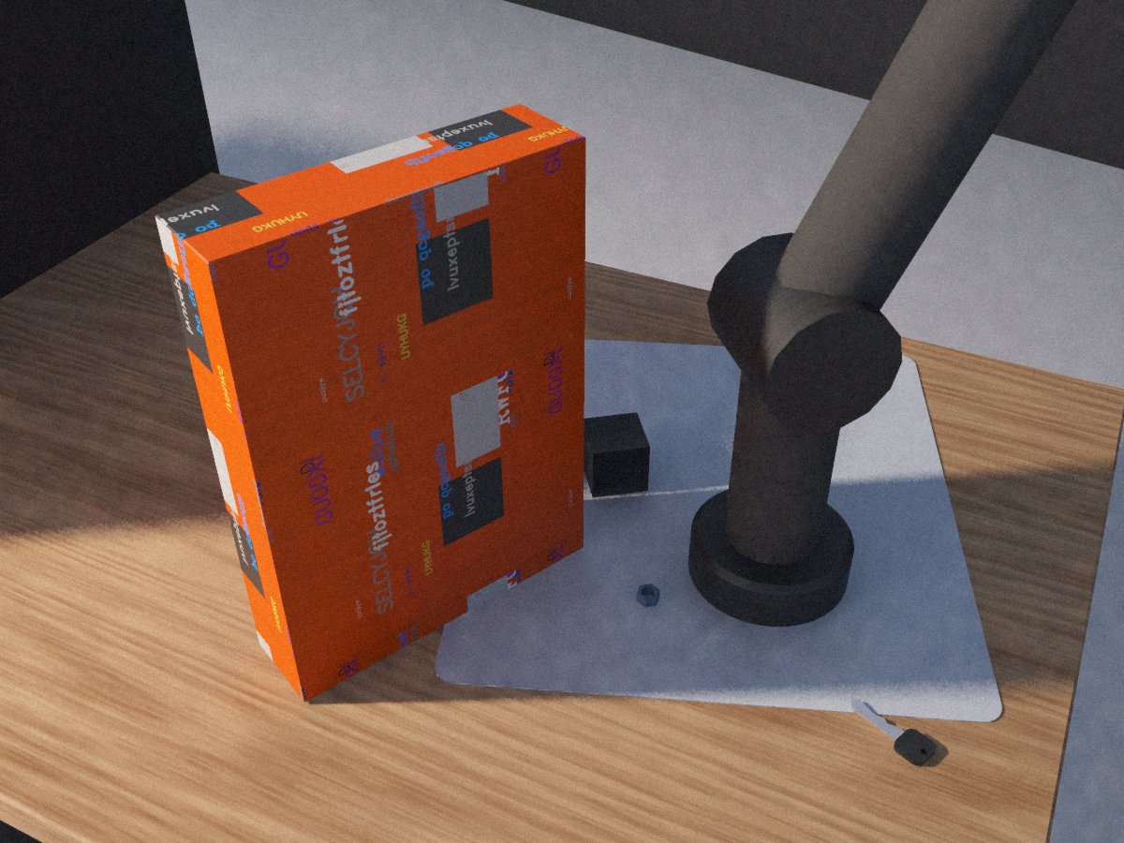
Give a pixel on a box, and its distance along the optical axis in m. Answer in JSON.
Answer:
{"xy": [392, 381], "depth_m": 0.577}

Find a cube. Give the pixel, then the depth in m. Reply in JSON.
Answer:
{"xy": [615, 454], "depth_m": 0.771}

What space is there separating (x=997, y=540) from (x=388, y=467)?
1.338 feet

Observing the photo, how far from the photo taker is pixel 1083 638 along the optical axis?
690mm

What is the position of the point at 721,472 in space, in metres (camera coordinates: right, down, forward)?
(0.112, 0.036, 0.811)

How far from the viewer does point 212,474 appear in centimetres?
81.4

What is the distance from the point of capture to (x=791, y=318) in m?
0.58

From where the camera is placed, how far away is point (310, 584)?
2.000 ft

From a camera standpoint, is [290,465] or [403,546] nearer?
[290,465]

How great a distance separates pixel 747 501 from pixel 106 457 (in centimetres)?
46.3

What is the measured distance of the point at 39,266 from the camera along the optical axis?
1033 millimetres

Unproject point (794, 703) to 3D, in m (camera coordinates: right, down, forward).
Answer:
(0.131, 0.159, 0.650)

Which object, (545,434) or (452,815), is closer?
(452,815)

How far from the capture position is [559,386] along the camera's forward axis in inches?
25.94

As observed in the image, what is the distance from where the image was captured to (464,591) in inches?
27.35

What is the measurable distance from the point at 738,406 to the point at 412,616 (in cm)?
22.5

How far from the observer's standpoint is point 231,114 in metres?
3.64

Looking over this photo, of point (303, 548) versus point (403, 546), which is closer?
point (303, 548)

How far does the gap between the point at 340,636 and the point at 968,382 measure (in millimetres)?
527
